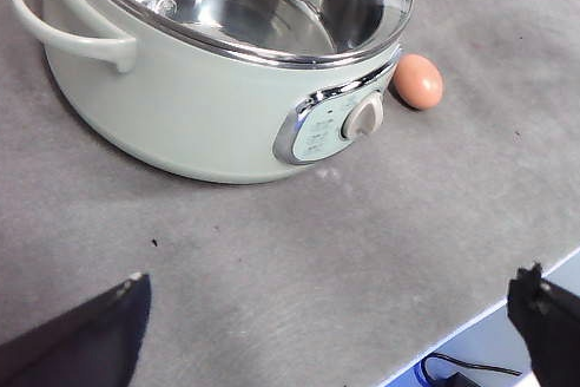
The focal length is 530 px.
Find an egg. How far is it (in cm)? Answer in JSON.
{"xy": [416, 79], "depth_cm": 51.2}
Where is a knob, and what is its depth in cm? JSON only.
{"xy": [364, 118], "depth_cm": 36.8}
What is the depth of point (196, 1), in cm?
46.1
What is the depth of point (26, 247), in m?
0.325
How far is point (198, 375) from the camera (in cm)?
31.9
